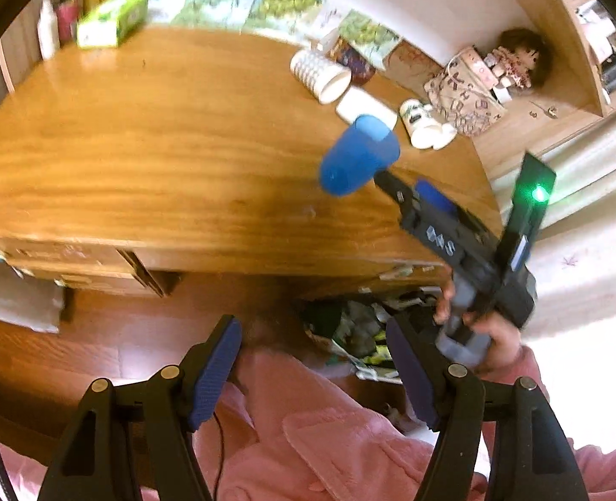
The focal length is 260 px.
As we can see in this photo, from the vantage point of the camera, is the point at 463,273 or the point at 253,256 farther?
the point at 253,256

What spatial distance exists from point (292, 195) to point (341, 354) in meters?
0.642

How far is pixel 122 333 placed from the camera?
722 mm

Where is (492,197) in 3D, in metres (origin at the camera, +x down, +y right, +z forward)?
(-0.147, 0.509, 0.584)

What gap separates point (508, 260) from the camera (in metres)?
0.131

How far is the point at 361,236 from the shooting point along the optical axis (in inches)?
12.97

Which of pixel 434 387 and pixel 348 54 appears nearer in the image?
pixel 434 387

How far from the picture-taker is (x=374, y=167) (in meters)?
0.259

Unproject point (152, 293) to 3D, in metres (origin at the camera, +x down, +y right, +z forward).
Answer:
(0.120, -0.436, 0.636)

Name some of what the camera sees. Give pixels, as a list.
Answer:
- pink garment (310, 444)

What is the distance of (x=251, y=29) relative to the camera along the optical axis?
37.2 cm

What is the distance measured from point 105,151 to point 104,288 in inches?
20.64

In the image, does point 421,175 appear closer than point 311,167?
No

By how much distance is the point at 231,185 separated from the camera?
27.3 cm

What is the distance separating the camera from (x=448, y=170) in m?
0.495

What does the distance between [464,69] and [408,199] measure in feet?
1.914

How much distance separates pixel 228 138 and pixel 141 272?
27.8 centimetres

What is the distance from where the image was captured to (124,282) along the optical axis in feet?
1.372
